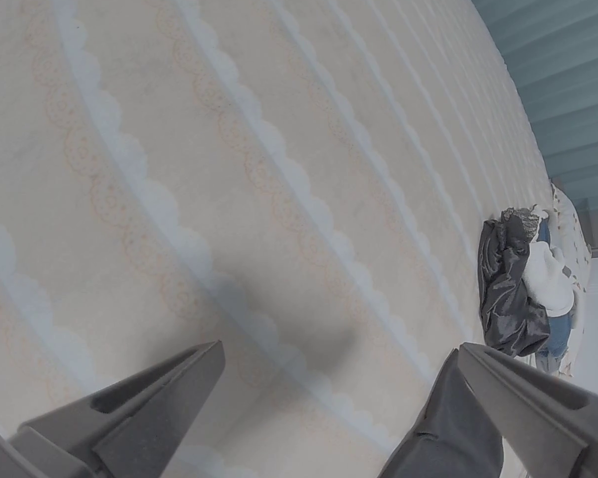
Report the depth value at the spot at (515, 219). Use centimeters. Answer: 27.4 centimeters
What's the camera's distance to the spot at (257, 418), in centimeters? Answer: 13.4 centimeters
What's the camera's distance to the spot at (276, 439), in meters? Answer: 0.137 meters
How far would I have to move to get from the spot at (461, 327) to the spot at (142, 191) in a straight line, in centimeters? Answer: 31.8 centimeters
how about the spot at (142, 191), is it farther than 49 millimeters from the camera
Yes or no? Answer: yes
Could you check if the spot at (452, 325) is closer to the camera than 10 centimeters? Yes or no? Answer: no
